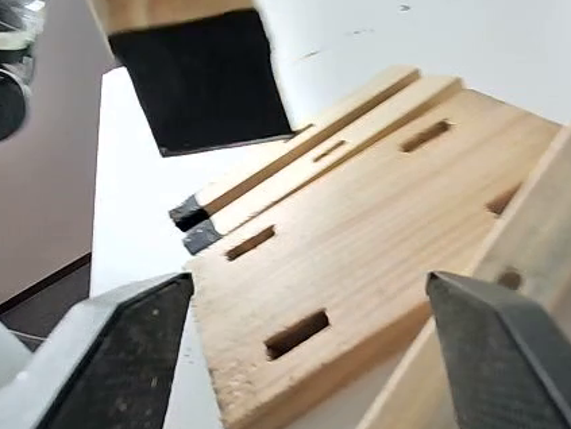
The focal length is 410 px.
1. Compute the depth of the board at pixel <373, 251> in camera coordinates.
It's roughly 20.6 cm from the lens.
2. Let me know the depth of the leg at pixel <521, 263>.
Around 15.3 cm.
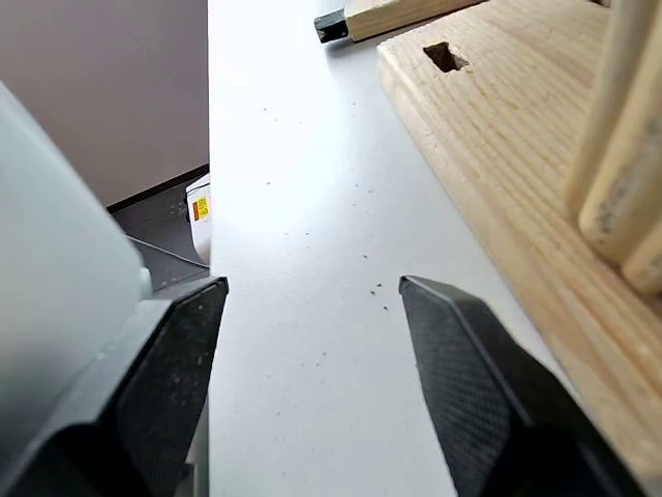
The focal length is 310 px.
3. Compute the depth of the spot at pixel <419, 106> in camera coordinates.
It's roughly 17.7 cm from the lens.
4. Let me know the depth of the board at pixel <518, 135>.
Around 14.2 cm.
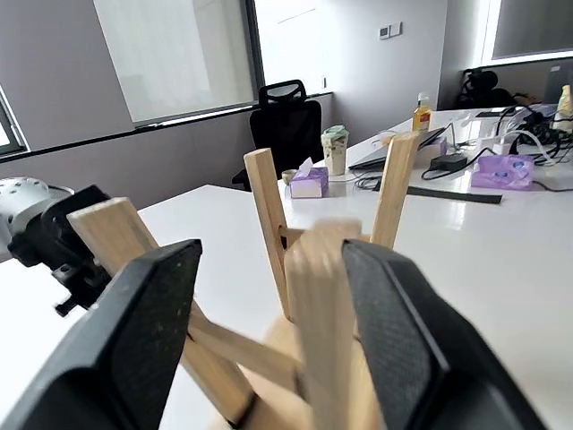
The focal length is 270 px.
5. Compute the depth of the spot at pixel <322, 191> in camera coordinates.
It's roughly 78.1 cm from the lens.
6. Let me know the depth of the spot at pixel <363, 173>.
Around 88.6 cm.
